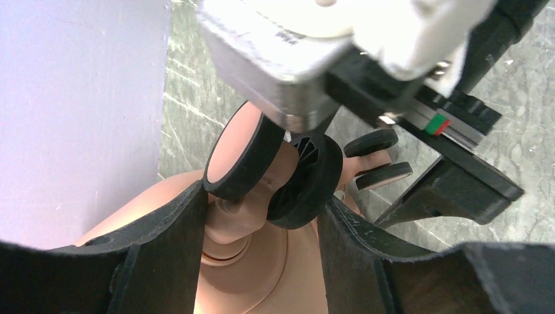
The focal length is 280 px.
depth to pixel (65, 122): 0.40 m
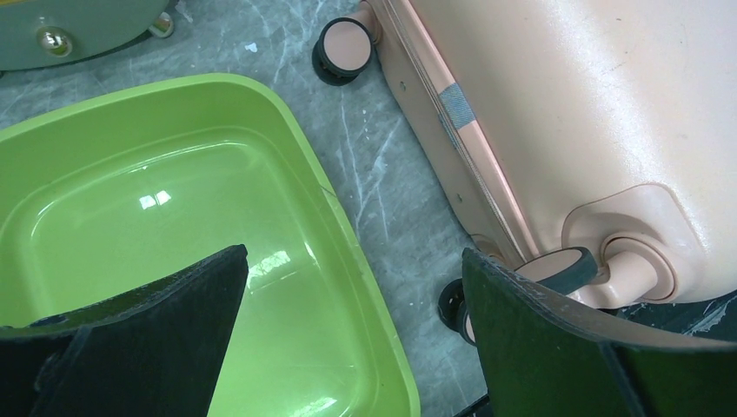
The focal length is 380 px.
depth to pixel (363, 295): 0.31 m
